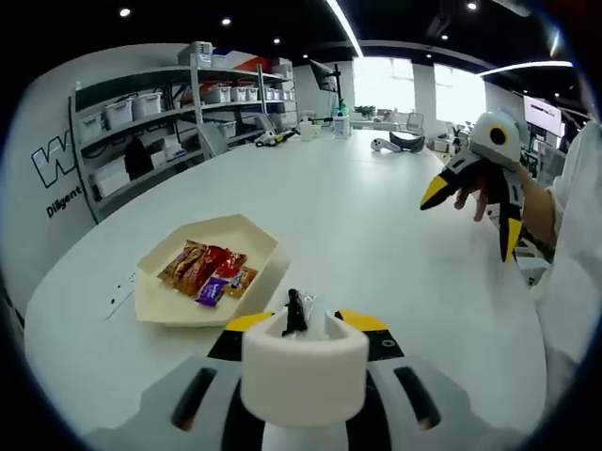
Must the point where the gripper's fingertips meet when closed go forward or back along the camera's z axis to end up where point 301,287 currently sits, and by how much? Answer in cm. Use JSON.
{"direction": "forward", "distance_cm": 9.1}

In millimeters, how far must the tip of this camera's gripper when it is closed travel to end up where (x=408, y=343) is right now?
113

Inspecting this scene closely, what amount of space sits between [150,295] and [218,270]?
0.104 meters

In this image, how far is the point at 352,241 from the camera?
275 mm

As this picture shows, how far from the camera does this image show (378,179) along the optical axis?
0.476 metres

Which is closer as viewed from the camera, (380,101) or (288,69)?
(288,69)

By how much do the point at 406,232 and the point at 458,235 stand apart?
99mm

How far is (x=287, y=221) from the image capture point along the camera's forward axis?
0.338 m

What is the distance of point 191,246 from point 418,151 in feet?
2.954

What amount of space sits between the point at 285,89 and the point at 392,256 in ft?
15.222

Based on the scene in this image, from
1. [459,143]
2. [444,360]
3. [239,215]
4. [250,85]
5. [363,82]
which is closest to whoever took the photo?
[444,360]

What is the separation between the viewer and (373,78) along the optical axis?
155.66 inches

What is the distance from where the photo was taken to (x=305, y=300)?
0.651ft

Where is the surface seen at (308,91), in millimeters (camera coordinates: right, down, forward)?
(100, -3471, 4327)

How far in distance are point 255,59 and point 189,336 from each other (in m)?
4.727

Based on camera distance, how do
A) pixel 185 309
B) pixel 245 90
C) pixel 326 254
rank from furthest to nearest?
pixel 245 90 → pixel 326 254 → pixel 185 309

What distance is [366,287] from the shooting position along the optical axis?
8.02 inches

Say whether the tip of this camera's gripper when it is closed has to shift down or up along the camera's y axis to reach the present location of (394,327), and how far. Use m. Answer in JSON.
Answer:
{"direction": "down", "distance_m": 0.047}

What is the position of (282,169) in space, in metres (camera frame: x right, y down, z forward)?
(-0.071, -0.176, 0.612)

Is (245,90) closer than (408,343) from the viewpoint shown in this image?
No

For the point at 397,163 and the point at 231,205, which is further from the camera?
the point at 397,163

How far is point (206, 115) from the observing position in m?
2.432

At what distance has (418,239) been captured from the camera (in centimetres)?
26.3

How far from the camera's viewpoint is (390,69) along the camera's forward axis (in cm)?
365.7

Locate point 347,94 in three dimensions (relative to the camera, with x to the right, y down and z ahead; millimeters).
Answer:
(1135, -3499, 4402)

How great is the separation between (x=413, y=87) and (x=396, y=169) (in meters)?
5.281

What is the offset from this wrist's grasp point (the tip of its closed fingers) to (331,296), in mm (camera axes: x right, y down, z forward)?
(31, 25, 76)
